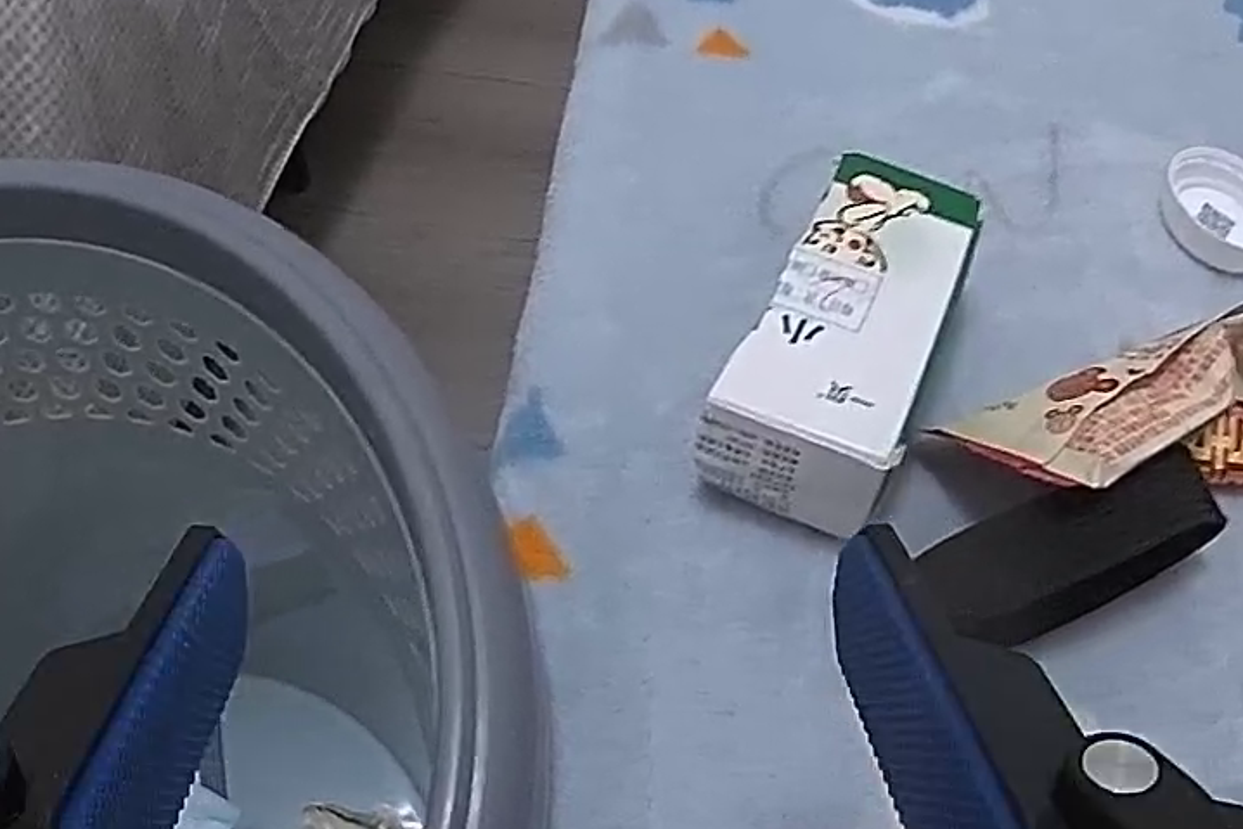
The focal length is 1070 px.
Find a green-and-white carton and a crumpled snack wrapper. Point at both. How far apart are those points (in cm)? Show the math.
Green-and-white carton: pixel (838, 345), depth ~ 20.0 cm
Crumpled snack wrapper: pixel (1193, 405), depth ~ 18.7 cm
Difference across the image ~ 7.6 cm
Depth difference = 20.0 - 18.7 = 1.3 cm
Straight-line distance = sqrt(difference across the image**2 + depth difference**2) = sqrt(7.6**2 + 1.3**2) = 7.7 cm
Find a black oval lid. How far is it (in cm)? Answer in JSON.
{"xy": [1081, 556], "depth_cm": 17.3}
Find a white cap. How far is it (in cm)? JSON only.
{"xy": [1223, 206], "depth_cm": 26.2}
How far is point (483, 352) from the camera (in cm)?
77.7
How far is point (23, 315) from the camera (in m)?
0.259
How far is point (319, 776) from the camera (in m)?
0.391
